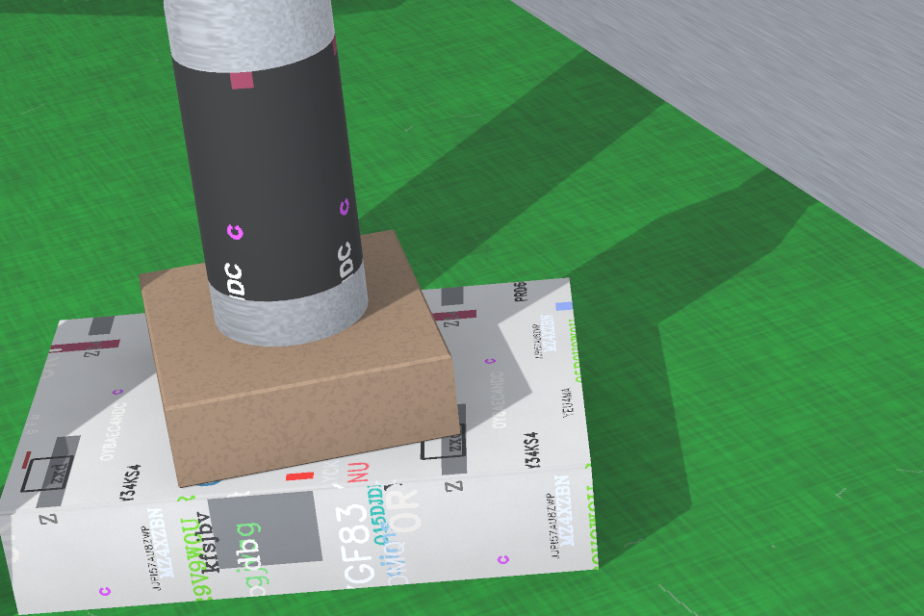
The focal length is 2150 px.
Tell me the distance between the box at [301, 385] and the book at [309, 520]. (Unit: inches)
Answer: Best guess: 1.5 in.
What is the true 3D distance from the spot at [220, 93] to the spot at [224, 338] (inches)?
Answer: Best guess: 3.2 in.
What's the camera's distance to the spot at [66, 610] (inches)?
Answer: 24.8 in, roughly.
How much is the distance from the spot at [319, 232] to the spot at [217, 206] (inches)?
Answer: Best guess: 1.2 in.
